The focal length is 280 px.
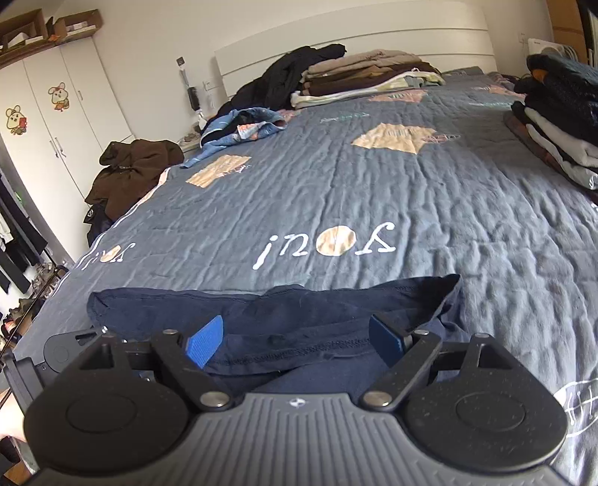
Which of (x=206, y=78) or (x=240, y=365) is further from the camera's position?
(x=206, y=78)

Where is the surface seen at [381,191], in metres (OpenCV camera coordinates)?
(0.146, -0.103, 0.458)

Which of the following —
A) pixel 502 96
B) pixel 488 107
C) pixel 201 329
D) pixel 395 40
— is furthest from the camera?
pixel 395 40

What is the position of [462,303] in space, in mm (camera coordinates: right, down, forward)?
(169, 53, 244)

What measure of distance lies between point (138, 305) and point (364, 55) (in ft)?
4.358

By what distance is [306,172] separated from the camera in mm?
603

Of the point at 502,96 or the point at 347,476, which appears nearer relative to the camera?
the point at 347,476

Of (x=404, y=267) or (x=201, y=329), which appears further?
(x=404, y=267)

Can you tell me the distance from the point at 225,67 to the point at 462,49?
150.6 centimetres

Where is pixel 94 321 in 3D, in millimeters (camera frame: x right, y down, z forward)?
(-299, 104, 324)

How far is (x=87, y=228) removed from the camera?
68.28 inches

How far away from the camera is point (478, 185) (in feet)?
1.265

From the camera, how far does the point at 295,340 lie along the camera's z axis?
0.255m

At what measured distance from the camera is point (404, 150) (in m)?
0.564

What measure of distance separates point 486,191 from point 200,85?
6.716 feet

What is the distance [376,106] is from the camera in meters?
0.920

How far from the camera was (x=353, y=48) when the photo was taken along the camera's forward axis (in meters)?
1.276

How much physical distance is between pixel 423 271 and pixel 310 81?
3.842 feet

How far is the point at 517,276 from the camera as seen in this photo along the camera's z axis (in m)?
0.244

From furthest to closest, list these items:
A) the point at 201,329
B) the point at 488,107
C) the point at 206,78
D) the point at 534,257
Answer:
the point at 206,78 > the point at 488,107 > the point at 534,257 > the point at 201,329

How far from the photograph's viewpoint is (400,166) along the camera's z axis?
511mm

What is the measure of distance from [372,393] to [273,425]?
26 mm

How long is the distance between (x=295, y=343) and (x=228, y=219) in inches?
13.84
